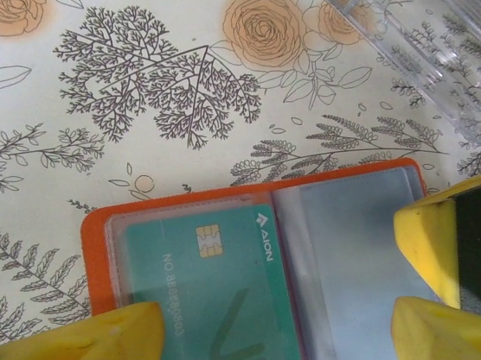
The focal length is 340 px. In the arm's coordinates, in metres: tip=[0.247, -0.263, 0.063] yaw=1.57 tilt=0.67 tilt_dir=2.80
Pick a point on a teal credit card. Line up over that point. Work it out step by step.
Teal credit card: pixel (211, 266)
Spot straight below the gripper: (254, 300)
Error right in the picture ≈ -0.016 m
Error up in the picture ≈ 0.013 m
Picture right, in the arm's axes = (cos(yaw), sin(yaw)) = (cos(1.57), sin(1.57)) = (0.001, 1.000)
Picture up, in the arm's axes = (-sin(yaw), cos(yaw)) = (-1.000, 0.001)
Move = error right × picture right + error up × picture up = -0.016 × (0.001, 1.000) + 0.013 × (-1.000, 0.001) = (-0.013, -0.016) m
Target = tip + move = (0.247, -0.263) + (-0.013, -0.016) = (0.234, -0.279) m
Distance to move = √((-0.013)² + (-0.016)²) = 0.021 m
Lined up to begin with (within 0.02 m)? 0.021 ≥ 0.02, so no
